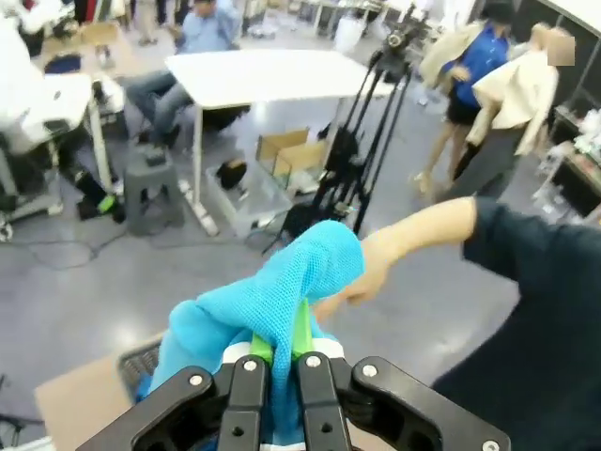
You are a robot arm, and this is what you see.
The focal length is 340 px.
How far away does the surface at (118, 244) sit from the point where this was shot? 1.76 m.
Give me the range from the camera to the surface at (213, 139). 2.65 m.
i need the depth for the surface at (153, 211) 1.99 m.
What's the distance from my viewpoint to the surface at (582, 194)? 2.87 m.
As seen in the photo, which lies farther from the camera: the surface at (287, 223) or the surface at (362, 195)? The surface at (287, 223).
